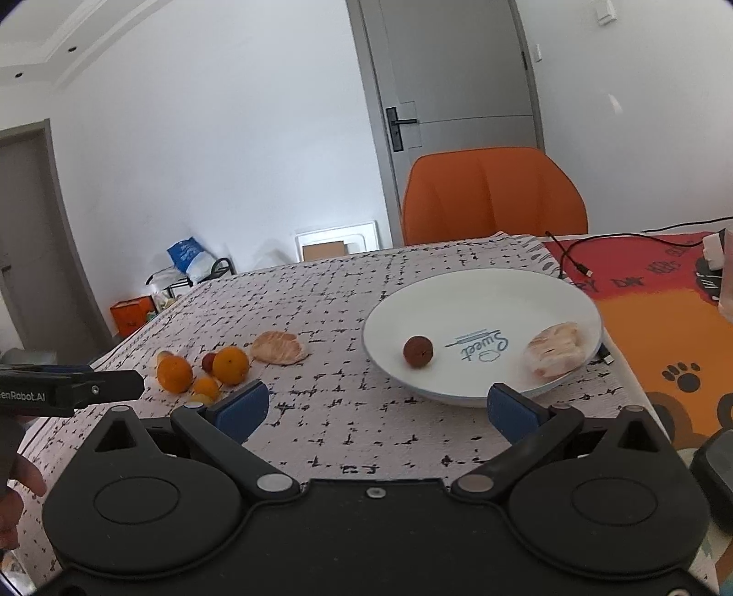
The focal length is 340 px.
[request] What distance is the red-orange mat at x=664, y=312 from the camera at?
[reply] Looks like 28.3 centimetres.
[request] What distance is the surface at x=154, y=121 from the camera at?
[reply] Looks like 163.0 centimetres.
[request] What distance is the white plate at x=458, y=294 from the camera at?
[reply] Looks like 35.9 centimetres.
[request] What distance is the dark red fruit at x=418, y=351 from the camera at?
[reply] Looks like 27.8 centimetres.
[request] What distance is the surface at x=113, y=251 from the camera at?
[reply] Looks like 206.7 centimetres.
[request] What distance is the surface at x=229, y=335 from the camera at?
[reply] Looks like 40.9 centimetres.
